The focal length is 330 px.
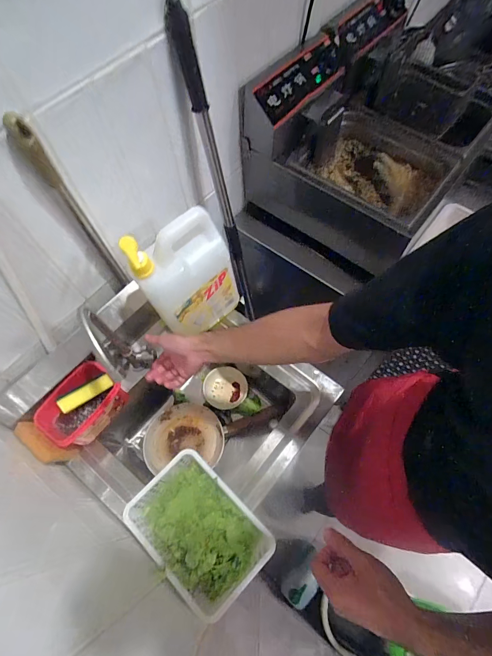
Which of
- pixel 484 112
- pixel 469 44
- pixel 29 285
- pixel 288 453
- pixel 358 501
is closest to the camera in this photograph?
pixel 29 285

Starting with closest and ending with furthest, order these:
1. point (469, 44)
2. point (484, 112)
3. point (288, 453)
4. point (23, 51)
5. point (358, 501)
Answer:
1. point (23, 51)
2. point (288, 453)
3. point (358, 501)
4. point (484, 112)
5. point (469, 44)

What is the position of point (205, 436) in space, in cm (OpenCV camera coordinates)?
(-10.7, 29.8, 85.4)

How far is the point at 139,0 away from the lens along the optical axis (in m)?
0.488

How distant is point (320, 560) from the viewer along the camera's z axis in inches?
15.83

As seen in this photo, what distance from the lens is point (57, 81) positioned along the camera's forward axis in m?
0.484

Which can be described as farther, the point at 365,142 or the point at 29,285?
the point at 365,142

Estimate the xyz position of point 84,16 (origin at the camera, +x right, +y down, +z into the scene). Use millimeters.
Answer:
(-194, -372, 453)

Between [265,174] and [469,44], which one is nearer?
[265,174]

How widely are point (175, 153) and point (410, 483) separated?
73.8 cm

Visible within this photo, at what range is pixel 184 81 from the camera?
2.008 feet

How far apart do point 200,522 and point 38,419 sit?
381mm

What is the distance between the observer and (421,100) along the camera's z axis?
2.652 ft

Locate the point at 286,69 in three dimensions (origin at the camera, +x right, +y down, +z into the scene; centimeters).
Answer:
(8.9, -53.1, 74.6)

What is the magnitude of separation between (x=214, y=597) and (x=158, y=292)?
1.832ft

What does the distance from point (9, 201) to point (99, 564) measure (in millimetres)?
534

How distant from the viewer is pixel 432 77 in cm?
81.1

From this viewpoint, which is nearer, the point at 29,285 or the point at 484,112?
the point at 29,285

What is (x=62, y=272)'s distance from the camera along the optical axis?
62.8 centimetres

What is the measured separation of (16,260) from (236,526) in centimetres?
57.7

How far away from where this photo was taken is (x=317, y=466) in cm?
133.8

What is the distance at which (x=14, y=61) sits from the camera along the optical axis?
1.435 ft

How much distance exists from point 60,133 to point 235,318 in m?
0.462
